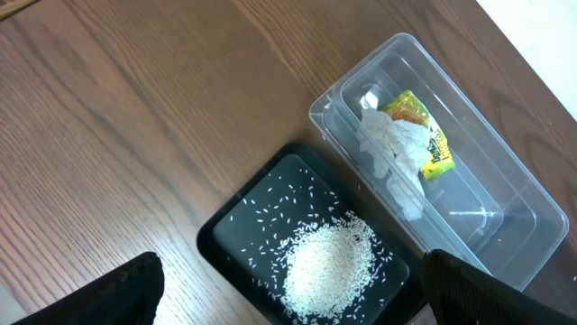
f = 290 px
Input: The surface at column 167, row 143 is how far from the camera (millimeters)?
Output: 395
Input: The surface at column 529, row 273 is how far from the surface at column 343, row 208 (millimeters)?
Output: 229
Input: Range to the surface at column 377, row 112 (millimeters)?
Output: 398
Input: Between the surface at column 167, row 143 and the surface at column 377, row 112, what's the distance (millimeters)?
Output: 288
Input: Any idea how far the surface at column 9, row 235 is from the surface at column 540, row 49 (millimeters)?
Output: 809
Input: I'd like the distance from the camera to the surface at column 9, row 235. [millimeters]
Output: 354
